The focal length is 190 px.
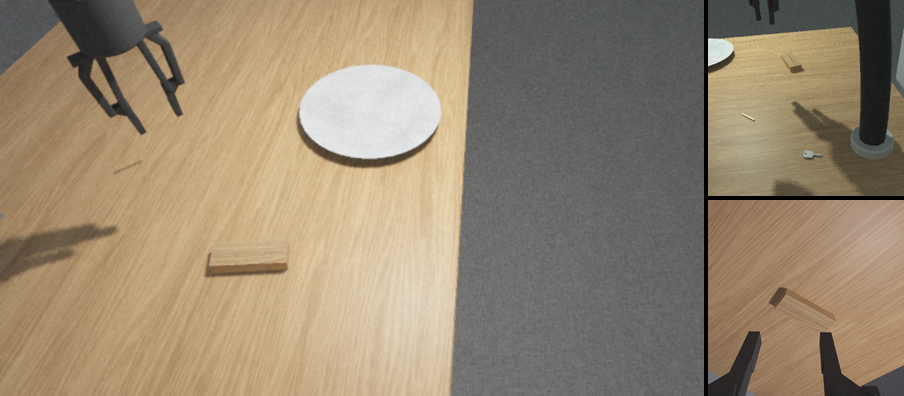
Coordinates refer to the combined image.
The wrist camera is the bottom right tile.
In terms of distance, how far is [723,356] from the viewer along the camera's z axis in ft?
1.299

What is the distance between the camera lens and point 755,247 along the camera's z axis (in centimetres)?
27.1

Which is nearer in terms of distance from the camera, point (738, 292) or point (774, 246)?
point (774, 246)

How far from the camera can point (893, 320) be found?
0.356 meters

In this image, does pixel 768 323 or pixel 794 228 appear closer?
pixel 794 228

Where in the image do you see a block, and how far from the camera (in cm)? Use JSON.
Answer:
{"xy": [804, 311], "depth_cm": 31.4}

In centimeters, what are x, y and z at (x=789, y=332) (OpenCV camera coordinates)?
(-3.1, 6.6, 36.4)

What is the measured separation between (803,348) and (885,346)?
0.172 metres

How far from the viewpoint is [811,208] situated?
0.245m

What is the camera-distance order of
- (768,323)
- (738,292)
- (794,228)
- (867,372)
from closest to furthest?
(794,228) < (738,292) < (768,323) < (867,372)

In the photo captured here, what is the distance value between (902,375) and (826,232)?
1.823m

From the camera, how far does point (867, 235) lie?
26.7 centimetres

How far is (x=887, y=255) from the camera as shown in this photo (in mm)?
285

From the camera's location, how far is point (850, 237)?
26.8 centimetres

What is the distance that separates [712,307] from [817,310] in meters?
0.182

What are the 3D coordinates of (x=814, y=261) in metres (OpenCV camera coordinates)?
(0.013, -0.055, 0.286)

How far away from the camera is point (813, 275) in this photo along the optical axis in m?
0.298

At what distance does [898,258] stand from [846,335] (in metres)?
0.172
